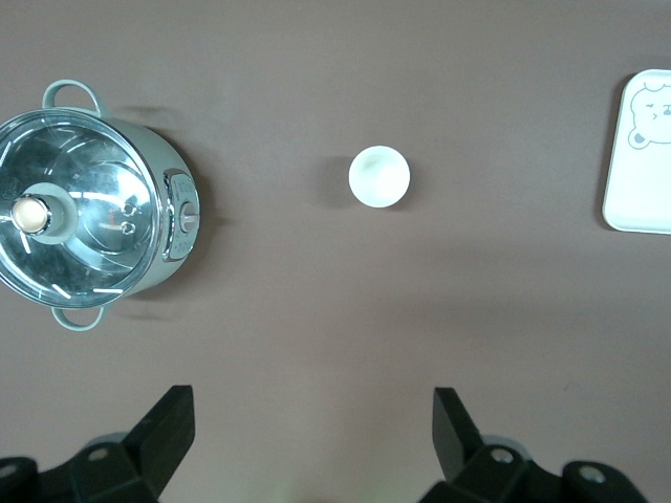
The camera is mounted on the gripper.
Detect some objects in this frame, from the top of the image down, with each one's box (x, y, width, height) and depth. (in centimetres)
1. white plastic tray: [603, 69, 68, 165]; 57.9 cm
2. electric cooking pot: [0, 80, 200, 251]; 54.4 cm
3. white round cup: [349, 146, 61, 61]; 54.8 cm

